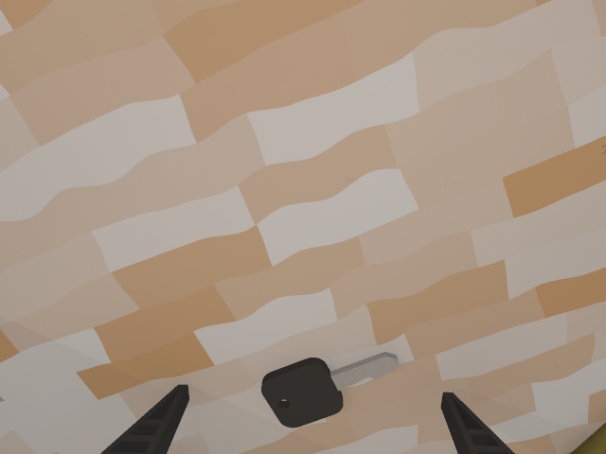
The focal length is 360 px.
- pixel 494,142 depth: 10 cm
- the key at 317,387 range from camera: 12 cm
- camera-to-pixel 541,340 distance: 12 cm
